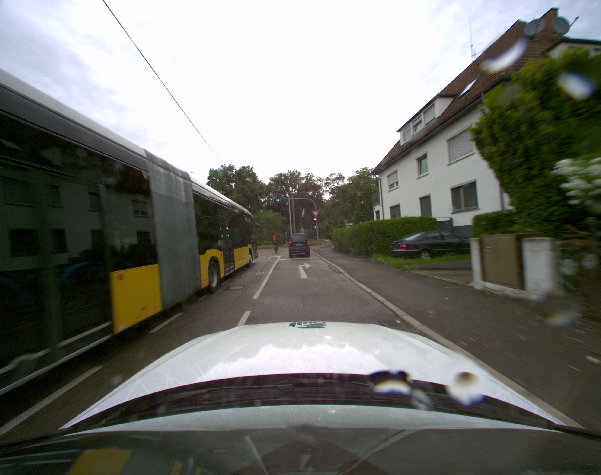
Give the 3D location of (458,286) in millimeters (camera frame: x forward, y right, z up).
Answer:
(5885, 4037, -1309)

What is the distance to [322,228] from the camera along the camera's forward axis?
47.3m

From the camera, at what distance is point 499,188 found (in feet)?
17.5

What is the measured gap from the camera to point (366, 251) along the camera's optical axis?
13261 millimetres

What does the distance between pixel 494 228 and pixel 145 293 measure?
7.54 metres

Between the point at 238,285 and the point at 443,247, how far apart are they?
8.89 meters

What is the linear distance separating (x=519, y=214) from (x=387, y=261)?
18.8 feet

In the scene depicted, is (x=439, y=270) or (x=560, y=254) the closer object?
(x=560, y=254)

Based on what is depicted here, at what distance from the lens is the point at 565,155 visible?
4.17m

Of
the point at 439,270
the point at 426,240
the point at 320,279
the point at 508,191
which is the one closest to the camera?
the point at 508,191

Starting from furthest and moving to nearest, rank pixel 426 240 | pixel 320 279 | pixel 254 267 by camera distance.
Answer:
pixel 254 267 > pixel 426 240 > pixel 320 279

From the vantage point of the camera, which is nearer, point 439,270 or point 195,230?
point 195,230

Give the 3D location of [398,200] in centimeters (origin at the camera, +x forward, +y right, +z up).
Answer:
(1877, 785, 289)

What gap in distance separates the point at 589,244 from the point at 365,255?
974 centimetres

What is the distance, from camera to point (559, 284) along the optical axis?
401 centimetres

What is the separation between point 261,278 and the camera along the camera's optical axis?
27.2 ft

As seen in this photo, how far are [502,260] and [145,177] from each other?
23.8 ft

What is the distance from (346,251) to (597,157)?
48.4 ft

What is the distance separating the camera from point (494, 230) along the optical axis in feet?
17.8

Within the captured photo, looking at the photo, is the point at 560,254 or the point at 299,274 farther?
the point at 299,274

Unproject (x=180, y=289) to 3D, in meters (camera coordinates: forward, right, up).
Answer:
(4.84, -2.67, -1.13)

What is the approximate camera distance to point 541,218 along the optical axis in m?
4.68

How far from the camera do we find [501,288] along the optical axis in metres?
4.83
